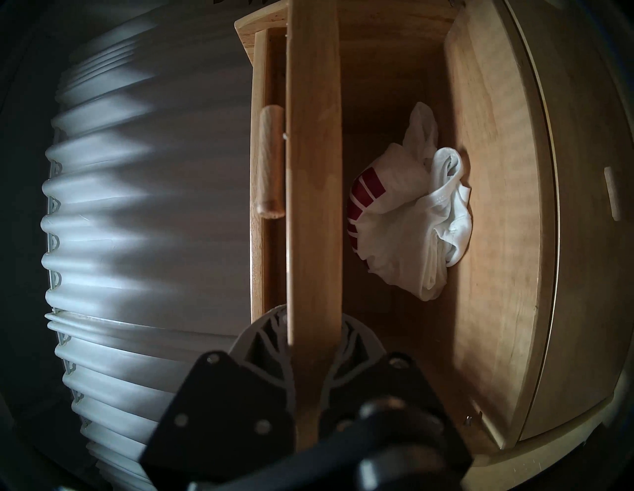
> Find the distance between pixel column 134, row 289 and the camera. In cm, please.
114.3 centimeters.
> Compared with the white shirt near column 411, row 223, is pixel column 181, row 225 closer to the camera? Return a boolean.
False
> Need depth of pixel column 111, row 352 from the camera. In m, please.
1.144 meters.
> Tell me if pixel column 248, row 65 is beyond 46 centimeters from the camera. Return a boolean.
True
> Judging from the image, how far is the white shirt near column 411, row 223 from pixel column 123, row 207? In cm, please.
141.9 centimeters.
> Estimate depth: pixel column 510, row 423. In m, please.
0.130 meters.
